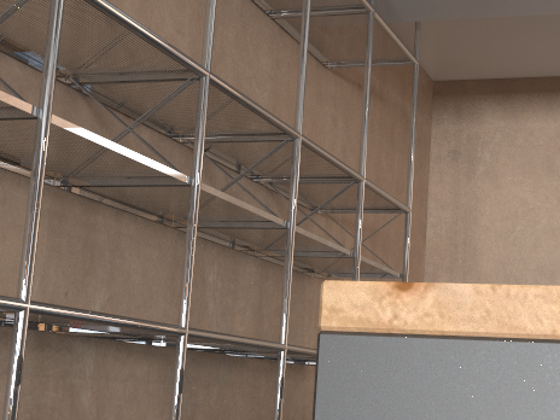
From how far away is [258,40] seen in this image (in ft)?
11.7

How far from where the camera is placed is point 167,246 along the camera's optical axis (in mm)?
3000

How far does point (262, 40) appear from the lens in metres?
3.60

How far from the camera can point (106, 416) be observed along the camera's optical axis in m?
2.72

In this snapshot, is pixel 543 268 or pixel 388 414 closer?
pixel 388 414

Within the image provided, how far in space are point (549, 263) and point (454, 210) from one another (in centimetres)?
57

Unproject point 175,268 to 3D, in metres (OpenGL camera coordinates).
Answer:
(-0.29, -0.16, -3.04)

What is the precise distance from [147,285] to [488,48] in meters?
2.79

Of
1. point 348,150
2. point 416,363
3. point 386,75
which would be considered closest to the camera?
point 416,363

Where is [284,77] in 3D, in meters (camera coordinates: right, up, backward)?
(0.02, 0.47, -3.78)

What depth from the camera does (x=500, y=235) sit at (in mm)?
5425

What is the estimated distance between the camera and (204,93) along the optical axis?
2381mm

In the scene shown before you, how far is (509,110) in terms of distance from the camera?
18.1ft

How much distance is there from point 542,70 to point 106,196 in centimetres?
331

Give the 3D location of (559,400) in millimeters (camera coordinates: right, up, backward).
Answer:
(121, -83, -457)

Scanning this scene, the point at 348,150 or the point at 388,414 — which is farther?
the point at 348,150

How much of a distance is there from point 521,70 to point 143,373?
3.22 metres

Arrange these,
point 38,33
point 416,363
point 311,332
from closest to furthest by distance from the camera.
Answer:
point 416,363 < point 38,33 < point 311,332

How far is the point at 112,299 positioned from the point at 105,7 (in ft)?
3.13

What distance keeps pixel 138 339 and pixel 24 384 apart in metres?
0.47

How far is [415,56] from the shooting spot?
4024mm

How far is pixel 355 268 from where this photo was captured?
3.36m

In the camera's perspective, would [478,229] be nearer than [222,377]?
No
